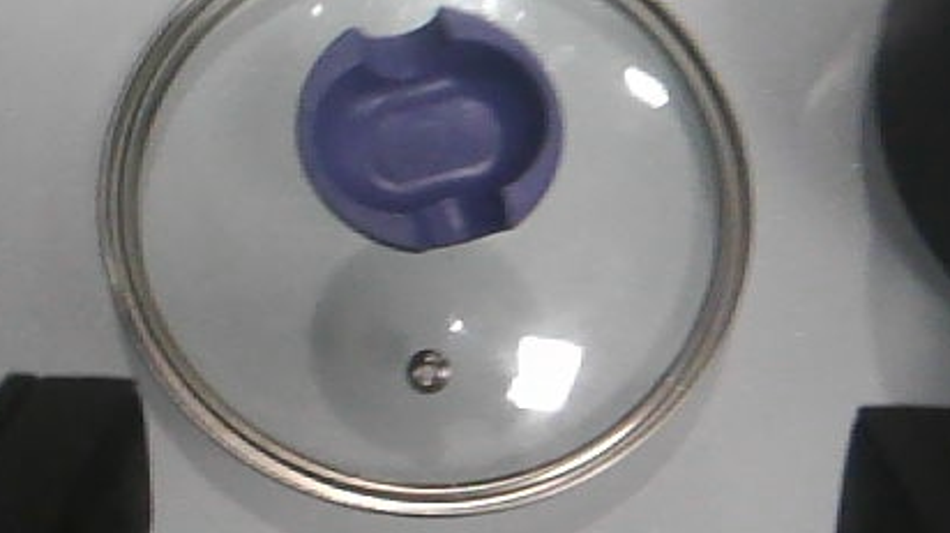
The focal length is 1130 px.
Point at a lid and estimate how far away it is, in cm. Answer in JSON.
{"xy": [425, 174], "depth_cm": 25.8}
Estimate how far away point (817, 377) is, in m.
0.298
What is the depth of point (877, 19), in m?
0.331
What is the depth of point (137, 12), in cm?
32.1
